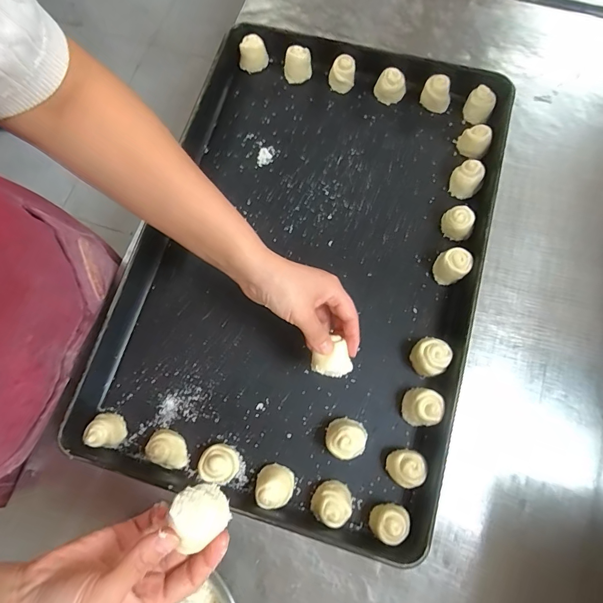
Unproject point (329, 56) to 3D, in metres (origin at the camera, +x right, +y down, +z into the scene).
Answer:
(0.039, -0.344, 0.554)

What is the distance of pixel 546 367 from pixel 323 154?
0.389m

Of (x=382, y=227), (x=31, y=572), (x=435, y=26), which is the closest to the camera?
(x=31, y=572)

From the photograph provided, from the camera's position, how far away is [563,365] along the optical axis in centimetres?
46.2

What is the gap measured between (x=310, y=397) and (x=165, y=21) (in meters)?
1.956

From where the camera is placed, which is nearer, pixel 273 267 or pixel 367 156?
pixel 273 267

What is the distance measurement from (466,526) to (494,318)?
23.7 centimetres

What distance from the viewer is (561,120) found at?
537 mm

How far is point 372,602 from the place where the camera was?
407mm

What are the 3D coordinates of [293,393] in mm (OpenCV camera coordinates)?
(-9, 108, 465)

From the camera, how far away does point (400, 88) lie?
1.776ft

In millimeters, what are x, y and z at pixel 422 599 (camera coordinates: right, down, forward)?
(124, 305, 403)

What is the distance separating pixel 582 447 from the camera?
440mm

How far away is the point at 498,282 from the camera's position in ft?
1.612

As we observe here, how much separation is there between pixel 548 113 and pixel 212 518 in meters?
0.634

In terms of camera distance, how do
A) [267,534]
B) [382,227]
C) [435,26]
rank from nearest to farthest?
[267,534] → [382,227] → [435,26]

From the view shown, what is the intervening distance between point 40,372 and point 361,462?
335 millimetres

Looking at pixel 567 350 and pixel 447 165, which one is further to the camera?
pixel 447 165

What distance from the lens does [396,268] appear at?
49.8cm

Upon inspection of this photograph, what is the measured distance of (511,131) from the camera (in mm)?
544

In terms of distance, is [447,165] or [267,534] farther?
[447,165]

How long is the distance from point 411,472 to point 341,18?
25.72 inches

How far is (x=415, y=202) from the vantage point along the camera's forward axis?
20.51 inches
